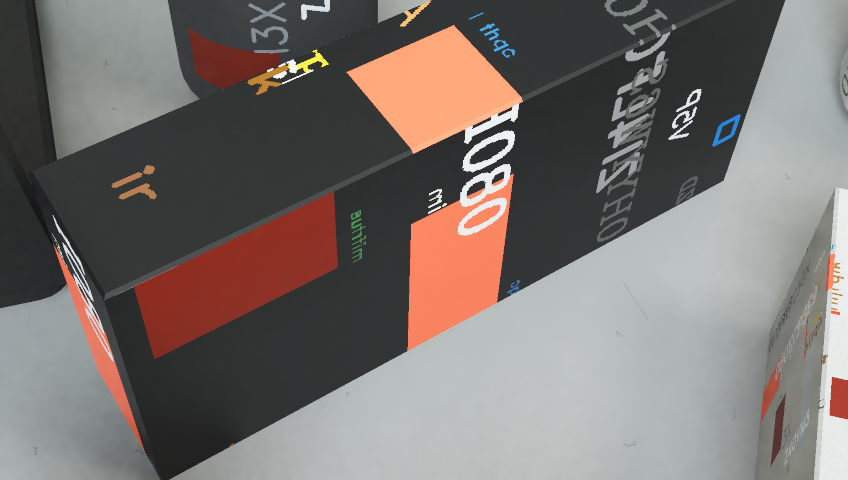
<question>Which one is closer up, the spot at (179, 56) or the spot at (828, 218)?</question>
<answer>The spot at (828, 218)</answer>
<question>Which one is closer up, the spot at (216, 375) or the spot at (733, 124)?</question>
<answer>The spot at (216, 375)</answer>
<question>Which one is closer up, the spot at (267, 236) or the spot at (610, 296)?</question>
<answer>The spot at (267, 236)</answer>
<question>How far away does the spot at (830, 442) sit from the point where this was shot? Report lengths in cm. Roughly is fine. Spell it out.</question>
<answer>Twenty-five centimetres</answer>
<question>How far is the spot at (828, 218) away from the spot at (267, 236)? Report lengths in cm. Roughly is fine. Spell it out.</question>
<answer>Thirteen centimetres</answer>
